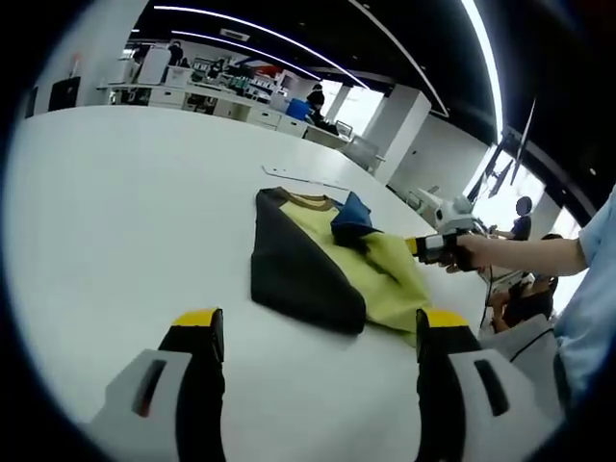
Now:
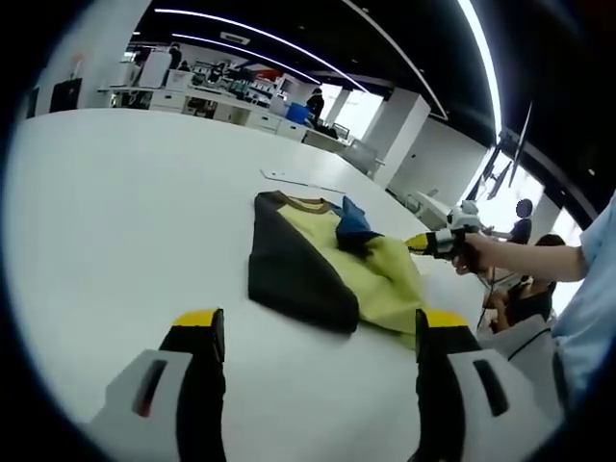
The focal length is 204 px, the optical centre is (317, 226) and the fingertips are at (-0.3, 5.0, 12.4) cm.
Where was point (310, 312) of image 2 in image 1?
[314, 313]
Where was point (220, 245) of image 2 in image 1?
[221, 244]
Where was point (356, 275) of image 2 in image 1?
[361, 274]
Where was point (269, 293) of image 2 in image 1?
[272, 293]
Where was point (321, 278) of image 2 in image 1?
[326, 278]
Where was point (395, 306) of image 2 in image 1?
[401, 306]
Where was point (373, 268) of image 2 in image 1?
[375, 265]
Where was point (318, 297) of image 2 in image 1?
[322, 298]
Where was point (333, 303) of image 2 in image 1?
[338, 303]
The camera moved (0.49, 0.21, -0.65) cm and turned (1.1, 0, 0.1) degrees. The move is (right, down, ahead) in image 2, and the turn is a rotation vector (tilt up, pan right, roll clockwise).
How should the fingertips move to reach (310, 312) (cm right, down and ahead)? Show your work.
Same point in image 1: (314, 313)
Lens distortion: small
Without the rotation = (314, 313) rotated by (-1.1, 0, -0.1) degrees = (314, 318)
Parallax in y = 318 − 312 = 6 px, too small to triangulate
Estimated depth ≈ 20.3 cm
Right of the camera ≈ -0.7 cm
Down from the camera ≈ 9.2 cm
From the fingertips = (right, down, depth) − fingertips = (-0.7, 9.2, 20.3) − (-0.3, 5.0, 12.4) = (-0.4, 4.2, 7.9) cm
Between the fingers? no
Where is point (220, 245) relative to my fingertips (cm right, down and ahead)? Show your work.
Same point in image 1: (221, 244)
Lens distortion: small
Without the rotation = (221, 244) rotated by (-1.1, 0, -0.1) degrees = (221, 248)
Parallax in y = 248 − 245 = 3 px, too small to triangulate
Estimated depth ≈ 24.1 cm
Right of the camera ≈ -12.5 cm
Down from the camera ≈ 2.5 cm
From the fingertips = (right, down, depth) − fingertips = (-12.5, 2.5, 24.1) − (-0.3, 5.0, 12.4) = (-12.2, -2.5, 11.7) cm
Between the fingers? no
